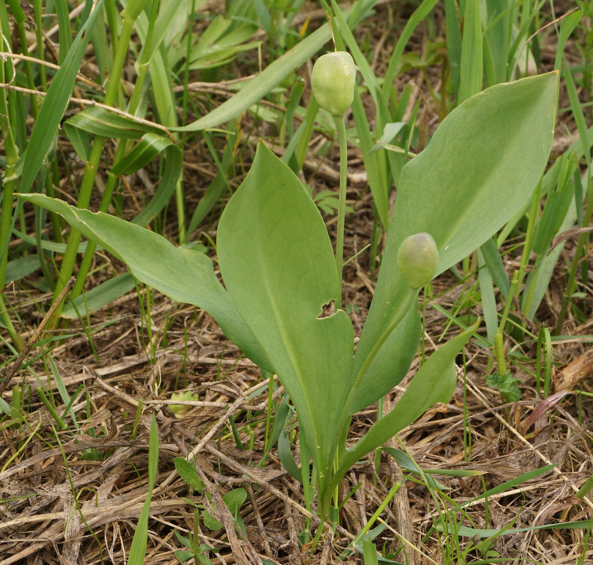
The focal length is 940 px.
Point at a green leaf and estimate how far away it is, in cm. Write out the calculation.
Pixel: (288, 294)
Endpoints: (260, 144), (326, 476)
Size in pixels = √((326 - 260)² + (476 - 144)²) = 338 px
Real size ≈ 14.9 cm
Depth = focal length × real size / size in pixels = 940 × 14.9 / 338 = 41.4 cm
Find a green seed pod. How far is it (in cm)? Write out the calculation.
Pixel: (334, 82)
Endpoints: (334, 53), (334, 115)
Size in pixels = 115 - 53 = 62 px
Real size ≈ 2.7 cm
Depth = focal length × real size / size in pixels = 940 × 2.7 / 62 = 40.9 cm
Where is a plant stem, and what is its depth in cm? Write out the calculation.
Pixel: (360, 378)
Endpoints: (319, 505), (409, 287)
Size in pixels = √((409 - 319)² + (505 - 287)²) = 236 px
Real size ≈ 9.9 cm
Depth = focal length × real size / size in pixels = 940 × 9.9 / 236 = 39.4 cm
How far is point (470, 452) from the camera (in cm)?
50.8
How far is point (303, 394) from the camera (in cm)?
42.7
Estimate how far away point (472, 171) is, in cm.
42.1
